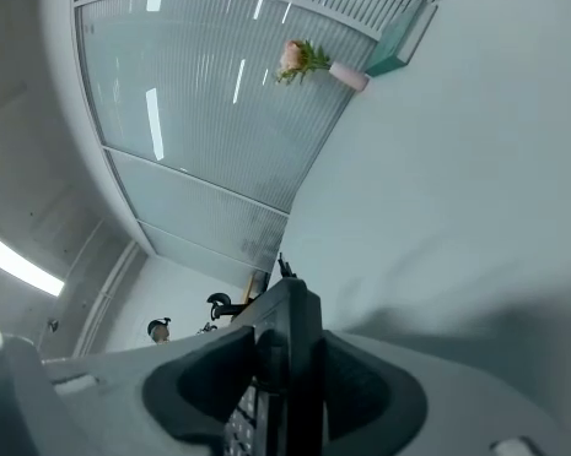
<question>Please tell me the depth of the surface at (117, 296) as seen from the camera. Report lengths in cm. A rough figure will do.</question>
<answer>Around 251 cm.</answer>
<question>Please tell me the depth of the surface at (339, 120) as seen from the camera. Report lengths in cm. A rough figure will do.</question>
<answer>Around 75 cm.</answer>
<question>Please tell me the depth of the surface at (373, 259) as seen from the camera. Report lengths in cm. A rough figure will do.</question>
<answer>Around 22 cm.</answer>
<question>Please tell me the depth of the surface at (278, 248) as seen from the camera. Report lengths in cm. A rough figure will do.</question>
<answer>Around 175 cm.</answer>
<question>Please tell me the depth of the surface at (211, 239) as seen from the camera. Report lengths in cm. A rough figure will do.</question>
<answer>Around 195 cm.</answer>
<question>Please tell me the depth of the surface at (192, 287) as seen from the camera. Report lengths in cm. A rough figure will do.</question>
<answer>Around 286 cm.</answer>
